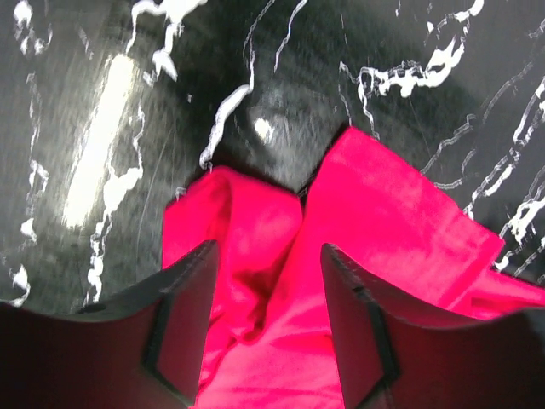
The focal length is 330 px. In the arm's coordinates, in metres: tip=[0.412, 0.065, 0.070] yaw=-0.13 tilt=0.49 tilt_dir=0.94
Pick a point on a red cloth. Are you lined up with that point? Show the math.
Red cloth: at (371, 206)
Going straight down, the gripper lands at: (253, 213)
Error right in the picture ≈ 0.081 m
Error up in the picture ≈ -0.010 m, after correcting for the viewing angle (in raw pixels, the point is above the landing spot)
Picture right, in the arm's axes = (cos(yaw), sin(yaw)) = (cos(-0.13), sin(-0.13)) = (0.992, -0.130)
Picture up, in the arm's axes = (-sin(yaw), cos(yaw)) = (0.130, 0.992)
Move = error right × picture right + error up × picture up = 0.081 × (0.992, -0.130) + (-0.010) × (0.130, 0.992) = (0.079, -0.020) m
Target = tip + move = (0.412, 0.065) + (0.079, -0.020) = (0.491, 0.045) m
Length of the move = √(0.079² + (-0.020)²) = 0.081 m
Lined up (within 0.02 m)? 0.081 ≥ 0.02, so no
